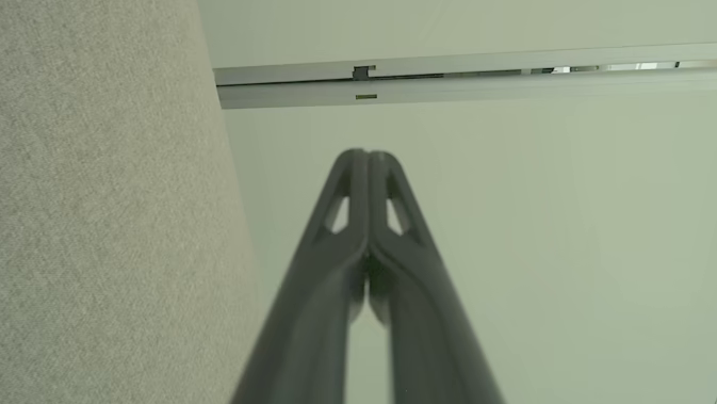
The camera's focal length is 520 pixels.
(1) Tell me if the point at (695, 237) is beyond 40 centimeters from the camera.
a. Yes
b. No
Solution: a
(2) Of the point at (583, 208) and the point at (94, 215), which is a longer way from the camera?
a. the point at (94, 215)
b. the point at (583, 208)
Solution: b
(3) Estimate the true distance between the point at (94, 215) and the point at (363, 44).
a. 21 centimeters
b. 35 centimeters
c. 60 centimeters
Solution: c
(4) Tell which is farther away: the point at (447, 2) or the point at (697, 348).
a. the point at (447, 2)
b. the point at (697, 348)
Solution: b
(5) Given the point at (363, 44) and the point at (82, 202), return the one closer to the camera.
a. the point at (82, 202)
b. the point at (363, 44)
Solution: a
(6) Estimate how far the point at (695, 237) lies from the point at (583, 208) in the physical scene.
a. 13 centimeters
b. 21 centimeters
Solution: b
